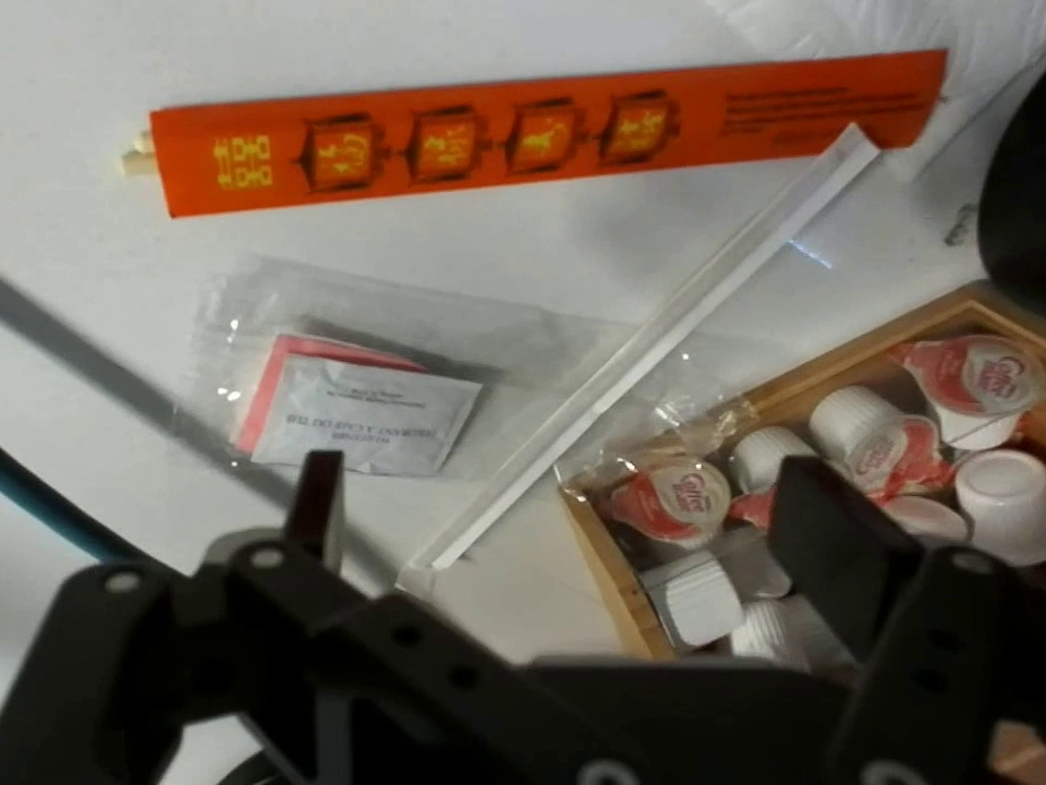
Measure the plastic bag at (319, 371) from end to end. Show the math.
True size ~ 12.0 cm
Opposite edges: (195, 349), (549, 413)
Size in the image = sqrt((549 - 195)**2 + (413 - 349)**2) = 360 px
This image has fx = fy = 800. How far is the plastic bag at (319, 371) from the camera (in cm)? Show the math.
Depth = focal length * true size / size in the image = 800 * 12.0 / 360 = 26.7 cm
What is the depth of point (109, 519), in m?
0.26
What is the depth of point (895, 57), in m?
0.23
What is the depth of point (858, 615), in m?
0.13
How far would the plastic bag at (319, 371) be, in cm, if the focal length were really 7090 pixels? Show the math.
Depth = focal length * true size / size in the image = 7090 * 12.0 / 360 = 236.3 cm
